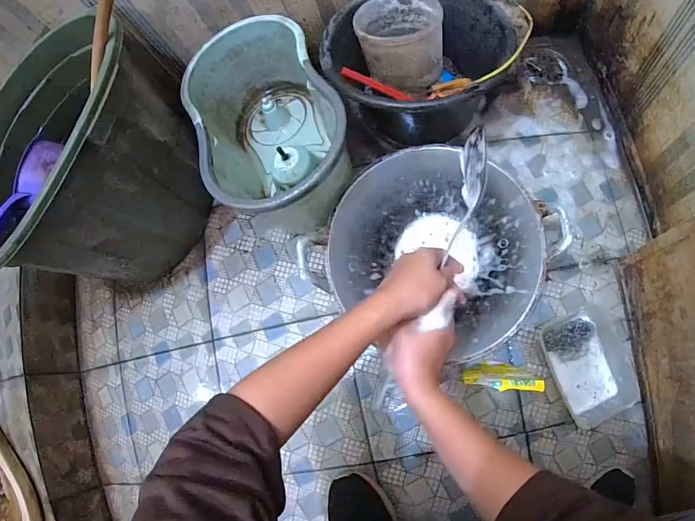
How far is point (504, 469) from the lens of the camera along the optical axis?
1.049 ft

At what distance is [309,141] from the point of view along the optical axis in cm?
76.3

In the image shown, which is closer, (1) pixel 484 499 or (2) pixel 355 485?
(1) pixel 484 499

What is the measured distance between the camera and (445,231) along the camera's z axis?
0.671 meters

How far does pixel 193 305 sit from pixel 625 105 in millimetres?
877

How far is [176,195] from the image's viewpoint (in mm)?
708

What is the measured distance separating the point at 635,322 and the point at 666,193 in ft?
0.735

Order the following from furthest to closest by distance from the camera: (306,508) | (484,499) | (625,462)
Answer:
(306,508), (625,462), (484,499)

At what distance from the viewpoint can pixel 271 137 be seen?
2.604 ft

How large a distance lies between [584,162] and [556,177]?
70 millimetres

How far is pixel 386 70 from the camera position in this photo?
624mm

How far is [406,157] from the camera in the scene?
2.147 feet

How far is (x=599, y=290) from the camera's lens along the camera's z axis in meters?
0.603

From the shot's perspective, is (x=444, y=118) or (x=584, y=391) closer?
(x=584, y=391)

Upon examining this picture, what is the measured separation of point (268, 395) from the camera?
32.5 centimetres

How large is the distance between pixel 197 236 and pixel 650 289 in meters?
0.772

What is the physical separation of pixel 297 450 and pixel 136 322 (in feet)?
1.383

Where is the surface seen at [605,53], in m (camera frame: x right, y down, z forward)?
(0.456, -0.421, 0.622)

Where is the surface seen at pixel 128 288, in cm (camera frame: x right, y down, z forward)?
(-47.8, 4.2, 82.1)

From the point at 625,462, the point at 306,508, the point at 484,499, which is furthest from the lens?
the point at 306,508

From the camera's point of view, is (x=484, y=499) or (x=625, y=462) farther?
(x=625, y=462)

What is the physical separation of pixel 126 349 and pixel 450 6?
892 mm

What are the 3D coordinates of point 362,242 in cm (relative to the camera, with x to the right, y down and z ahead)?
(2.3, -2.8, 65.9)
